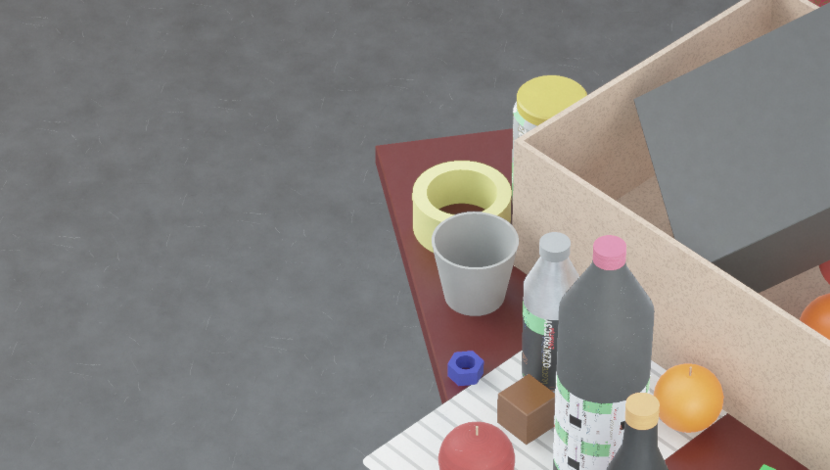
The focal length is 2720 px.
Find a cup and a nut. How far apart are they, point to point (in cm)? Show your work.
Cup: at (475, 260), depth ~ 287.2 cm
Nut: at (463, 362), depth ~ 277.5 cm
Gap in the image plane ~ 10.4 cm
Depth gap = 287.2 - 277.5 = 9.7 cm
Total distance = sqrt(gap in the image plane**2 + depth gap**2) = sqrt(10.4**2 + 9.7**2) = 14.2 cm
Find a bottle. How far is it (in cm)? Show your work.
Position in the image: (600, 357)
Edges: (557, 351), (651, 355)
Size in the image = sqrt((651 - 557)**2 + (355 - 351)**2) = 94 px
Physical size ~ 8.6 cm
Depth = focal length * physical size / size in the image = 2720 * 8.6 / 94 = 248.9 cm
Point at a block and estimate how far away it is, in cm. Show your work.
Position in the image: (527, 408)
Edges: (503, 390), (551, 428)
Size in the image = sqrt((551 - 503)**2 + (428 - 390)**2) = 61 px
Physical size ~ 6.3 cm
Depth = focal length * physical size / size in the image = 2720 * 6.3 / 61 = 280.9 cm
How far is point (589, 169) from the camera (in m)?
2.902
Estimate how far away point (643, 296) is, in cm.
248.5
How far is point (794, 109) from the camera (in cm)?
274.1
